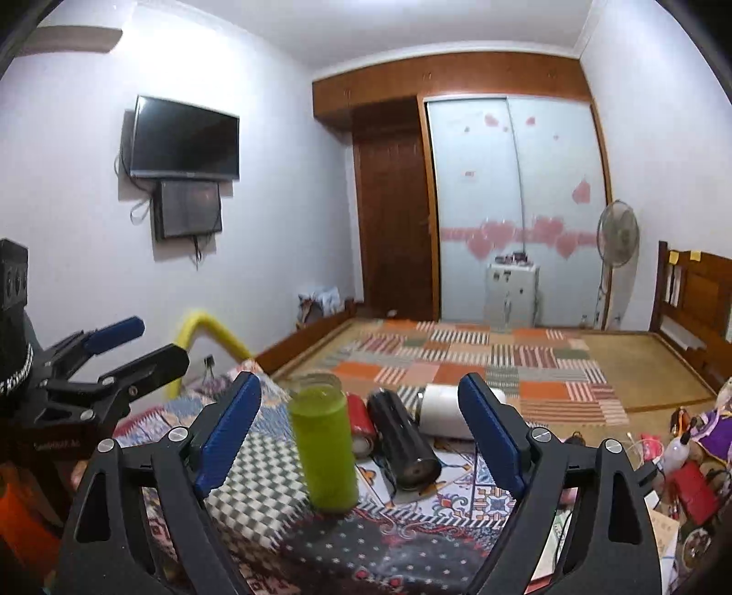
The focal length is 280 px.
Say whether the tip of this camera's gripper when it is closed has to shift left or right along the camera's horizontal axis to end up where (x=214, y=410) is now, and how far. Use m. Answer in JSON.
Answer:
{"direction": "left", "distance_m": 0.051}

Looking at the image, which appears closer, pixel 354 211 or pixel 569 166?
pixel 569 166

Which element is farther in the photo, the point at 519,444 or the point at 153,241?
the point at 153,241

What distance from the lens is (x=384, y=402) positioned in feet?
1.44

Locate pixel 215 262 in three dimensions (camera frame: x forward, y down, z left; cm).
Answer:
(146.5, -23.6, 81.6)

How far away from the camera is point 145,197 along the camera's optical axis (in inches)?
39.23

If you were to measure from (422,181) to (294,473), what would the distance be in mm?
2800

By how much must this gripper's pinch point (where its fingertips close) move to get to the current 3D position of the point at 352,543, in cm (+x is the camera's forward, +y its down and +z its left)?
(10.3, 23.1, 0.8)

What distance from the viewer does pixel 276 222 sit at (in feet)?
6.38

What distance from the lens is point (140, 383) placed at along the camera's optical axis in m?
0.10

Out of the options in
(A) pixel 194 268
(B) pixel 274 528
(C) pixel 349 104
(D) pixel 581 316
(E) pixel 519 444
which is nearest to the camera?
(E) pixel 519 444

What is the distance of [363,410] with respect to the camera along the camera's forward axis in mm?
434

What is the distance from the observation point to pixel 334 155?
2658 millimetres

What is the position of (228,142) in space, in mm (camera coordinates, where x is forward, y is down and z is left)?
(1335, -945, 754)

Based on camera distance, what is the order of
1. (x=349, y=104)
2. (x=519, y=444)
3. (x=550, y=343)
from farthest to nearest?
(x=349, y=104)
(x=550, y=343)
(x=519, y=444)

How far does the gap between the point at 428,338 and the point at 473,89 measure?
1.98 metres

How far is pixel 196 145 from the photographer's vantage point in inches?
44.85

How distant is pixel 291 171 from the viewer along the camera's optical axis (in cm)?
204.0

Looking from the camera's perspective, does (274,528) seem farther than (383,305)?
No

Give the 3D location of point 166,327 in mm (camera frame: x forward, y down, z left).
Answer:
(1178, 118, 957)

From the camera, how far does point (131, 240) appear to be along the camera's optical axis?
96.4 centimetres

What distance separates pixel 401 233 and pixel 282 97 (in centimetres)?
177.7

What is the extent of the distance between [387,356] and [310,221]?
5.258ft

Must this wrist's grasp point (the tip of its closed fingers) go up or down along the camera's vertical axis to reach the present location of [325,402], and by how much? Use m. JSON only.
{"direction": "down", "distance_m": 0.056}

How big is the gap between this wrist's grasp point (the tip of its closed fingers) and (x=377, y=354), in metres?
1.10

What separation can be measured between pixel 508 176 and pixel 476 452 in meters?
2.10

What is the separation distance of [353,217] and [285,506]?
3.00m
